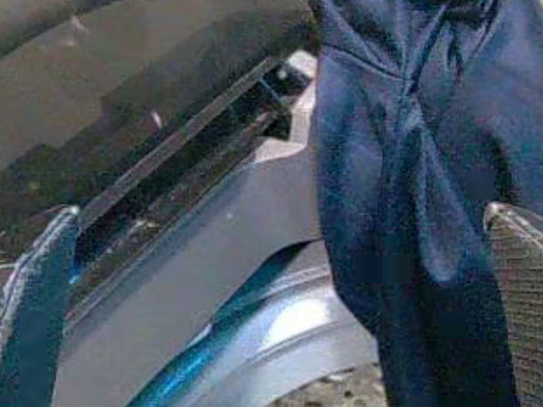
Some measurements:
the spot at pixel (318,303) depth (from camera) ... 47.6cm
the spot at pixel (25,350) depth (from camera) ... 8.1cm
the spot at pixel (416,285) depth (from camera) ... 37.6cm
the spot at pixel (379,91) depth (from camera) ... 36.7cm
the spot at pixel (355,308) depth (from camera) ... 41.9cm
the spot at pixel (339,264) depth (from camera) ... 40.4cm
